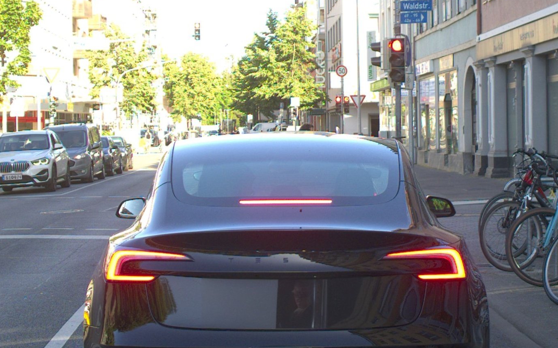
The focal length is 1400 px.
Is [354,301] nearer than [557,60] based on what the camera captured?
Yes

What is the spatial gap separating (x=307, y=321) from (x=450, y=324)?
0.58 meters

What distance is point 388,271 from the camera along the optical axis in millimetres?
5648

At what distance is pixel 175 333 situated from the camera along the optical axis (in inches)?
224

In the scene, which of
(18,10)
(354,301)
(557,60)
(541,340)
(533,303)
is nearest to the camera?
(354,301)

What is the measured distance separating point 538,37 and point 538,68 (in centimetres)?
75

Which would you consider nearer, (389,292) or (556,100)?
(389,292)

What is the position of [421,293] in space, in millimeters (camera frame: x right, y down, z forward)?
(584, 487, 5748)

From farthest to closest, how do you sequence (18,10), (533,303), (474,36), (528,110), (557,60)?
(18,10), (474,36), (528,110), (557,60), (533,303)

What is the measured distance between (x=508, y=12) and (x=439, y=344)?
3223 centimetres

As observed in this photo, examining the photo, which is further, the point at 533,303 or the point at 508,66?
the point at 508,66

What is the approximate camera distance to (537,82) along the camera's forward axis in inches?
1286

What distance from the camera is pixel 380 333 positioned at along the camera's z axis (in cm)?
580

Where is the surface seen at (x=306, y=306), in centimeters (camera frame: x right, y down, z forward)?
(11, 54, 574)

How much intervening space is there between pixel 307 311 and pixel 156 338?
665 millimetres

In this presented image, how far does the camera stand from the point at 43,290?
42.2 feet

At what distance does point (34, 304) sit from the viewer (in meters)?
11.8

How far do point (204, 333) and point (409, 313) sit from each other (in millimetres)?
852

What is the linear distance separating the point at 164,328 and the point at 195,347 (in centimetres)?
15

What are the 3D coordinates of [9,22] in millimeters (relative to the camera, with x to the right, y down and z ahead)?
(-8512, -4764, 44049)

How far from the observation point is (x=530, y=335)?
1017 centimetres

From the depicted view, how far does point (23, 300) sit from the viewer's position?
12.1 metres

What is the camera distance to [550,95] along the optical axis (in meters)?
32.2
